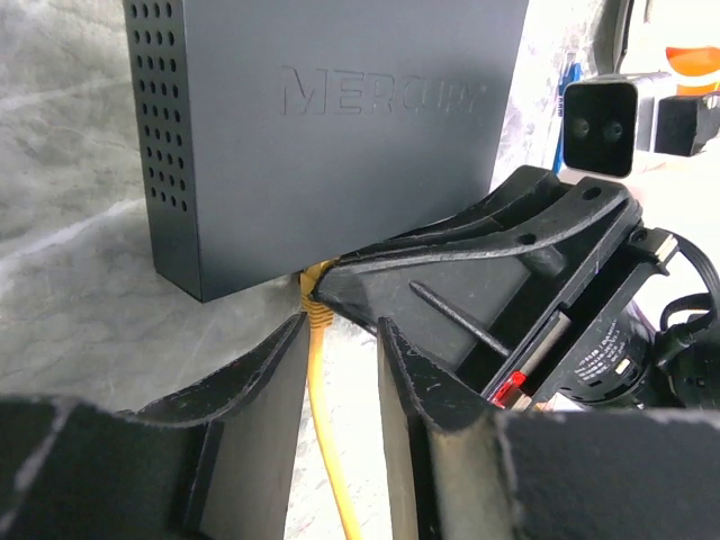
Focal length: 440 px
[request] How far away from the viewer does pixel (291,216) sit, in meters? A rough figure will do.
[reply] Roughly 0.12 meters from the viewpoint.
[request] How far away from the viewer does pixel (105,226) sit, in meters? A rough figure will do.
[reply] Roughly 0.11 meters from the viewpoint.
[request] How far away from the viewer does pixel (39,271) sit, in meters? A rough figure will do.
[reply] Roughly 0.10 meters from the viewpoint.
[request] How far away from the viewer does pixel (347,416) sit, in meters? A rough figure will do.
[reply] Roughly 0.24 meters from the viewpoint.
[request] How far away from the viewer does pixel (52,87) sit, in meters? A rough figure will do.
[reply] Roughly 0.09 meters from the viewpoint.
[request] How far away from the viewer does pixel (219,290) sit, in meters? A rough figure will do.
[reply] Roughly 0.11 meters from the viewpoint.
